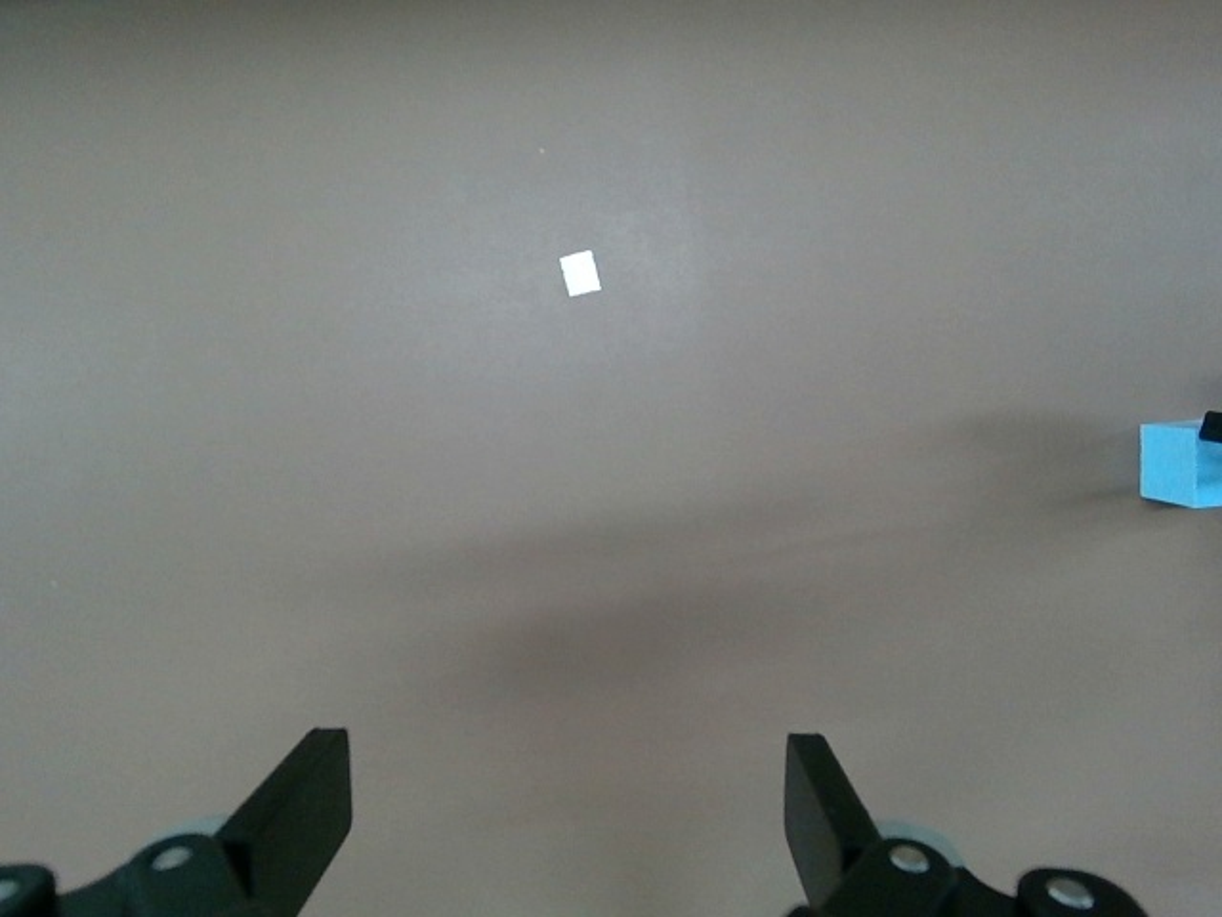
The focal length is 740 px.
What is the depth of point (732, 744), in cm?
59.7
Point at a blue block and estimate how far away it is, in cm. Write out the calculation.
Position in the image: (1180, 465)
Edge pixels: (1179, 423), (1179, 505)
Apparent size = 505 − 423 = 82 px
True size ≈ 6.2 cm
Distance = focal length × true size ÷ apparent size = 740 × 6.2 ÷ 82 = 56.0 cm
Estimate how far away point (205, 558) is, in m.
0.566
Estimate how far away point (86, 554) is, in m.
0.563
